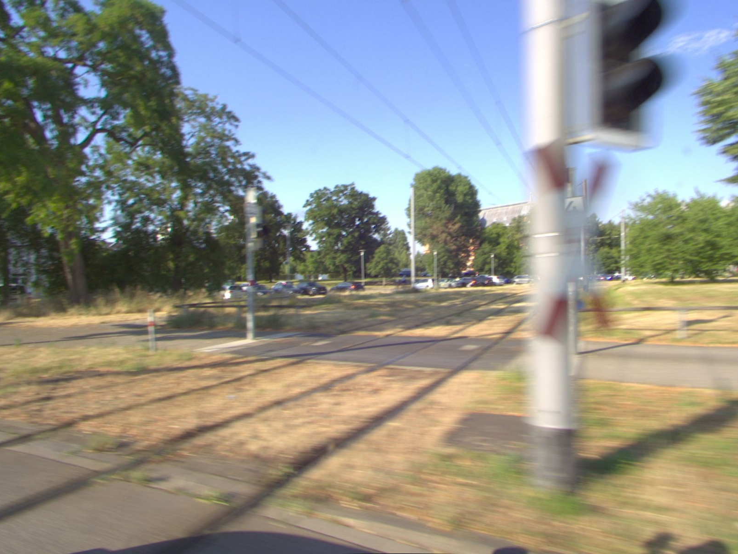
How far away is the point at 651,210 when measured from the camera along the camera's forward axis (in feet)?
128

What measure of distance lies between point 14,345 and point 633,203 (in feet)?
140

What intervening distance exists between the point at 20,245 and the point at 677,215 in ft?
158

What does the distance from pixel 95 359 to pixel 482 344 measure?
328 inches

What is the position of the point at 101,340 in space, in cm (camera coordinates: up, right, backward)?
(-171, -745, -1316)

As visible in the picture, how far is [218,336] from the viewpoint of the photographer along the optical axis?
13.2m

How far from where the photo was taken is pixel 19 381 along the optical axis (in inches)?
300

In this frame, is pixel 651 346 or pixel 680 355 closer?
pixel 680 355

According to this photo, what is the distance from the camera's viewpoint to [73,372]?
8329 mm

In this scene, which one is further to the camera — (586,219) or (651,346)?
(651,346)

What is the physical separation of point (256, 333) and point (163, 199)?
15.9 m

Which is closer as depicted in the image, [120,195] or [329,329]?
[329,329]

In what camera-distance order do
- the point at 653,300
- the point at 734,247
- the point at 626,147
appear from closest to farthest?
the point at 626,147 < the point at 653,300 < the point at 734,247

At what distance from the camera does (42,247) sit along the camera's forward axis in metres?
26.5

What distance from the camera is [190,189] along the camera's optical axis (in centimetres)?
2502

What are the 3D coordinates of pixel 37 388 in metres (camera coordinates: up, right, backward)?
(-1.58, -4.87, -6.98)

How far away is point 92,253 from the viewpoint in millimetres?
28689

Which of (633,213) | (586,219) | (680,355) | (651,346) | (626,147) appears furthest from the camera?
(633,213)

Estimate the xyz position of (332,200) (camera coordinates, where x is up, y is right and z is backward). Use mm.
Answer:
(11241, -5497, -69920)

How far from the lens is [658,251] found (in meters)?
38.1

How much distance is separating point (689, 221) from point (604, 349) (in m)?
39.0

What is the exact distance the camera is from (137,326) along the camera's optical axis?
16.6m

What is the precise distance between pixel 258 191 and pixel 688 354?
25707 millimetres
